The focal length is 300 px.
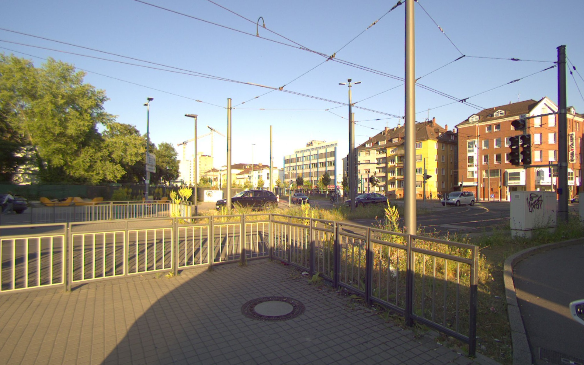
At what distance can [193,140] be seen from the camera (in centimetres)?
1326

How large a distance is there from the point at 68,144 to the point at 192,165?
4896cm

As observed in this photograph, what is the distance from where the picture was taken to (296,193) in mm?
46667

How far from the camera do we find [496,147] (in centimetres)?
6425

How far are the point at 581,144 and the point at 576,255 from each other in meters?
83.2

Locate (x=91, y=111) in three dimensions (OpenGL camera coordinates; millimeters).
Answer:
(-36405, 12660, -53660)

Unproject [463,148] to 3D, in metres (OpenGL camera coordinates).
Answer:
(39.07, 7.94, -69.06)

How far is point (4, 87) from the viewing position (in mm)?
40271

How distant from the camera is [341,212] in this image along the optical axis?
1796cm

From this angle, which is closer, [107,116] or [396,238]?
[396,238]

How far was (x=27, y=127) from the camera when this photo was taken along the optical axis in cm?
4318

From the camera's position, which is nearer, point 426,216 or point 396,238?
point 396,238

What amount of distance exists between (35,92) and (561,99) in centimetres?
5887

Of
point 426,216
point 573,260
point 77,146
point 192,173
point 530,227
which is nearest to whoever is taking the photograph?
point 573,260

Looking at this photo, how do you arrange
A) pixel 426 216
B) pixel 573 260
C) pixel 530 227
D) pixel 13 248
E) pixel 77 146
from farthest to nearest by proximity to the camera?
pixel 77 146 → pixel 426 216 → pixel 530 227 → pixel 13 248 → pixel 573 260

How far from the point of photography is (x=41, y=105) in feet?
137

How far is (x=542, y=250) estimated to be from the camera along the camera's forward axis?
7555 millimetres

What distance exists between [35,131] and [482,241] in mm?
56759

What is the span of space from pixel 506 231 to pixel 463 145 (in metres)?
68.9

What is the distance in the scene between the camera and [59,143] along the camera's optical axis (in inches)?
1772

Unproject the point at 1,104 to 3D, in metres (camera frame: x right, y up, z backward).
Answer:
(-47.71, 12.57, -48.78)

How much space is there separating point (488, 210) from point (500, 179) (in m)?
52.8

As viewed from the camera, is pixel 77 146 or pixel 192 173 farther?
pixel 77 146
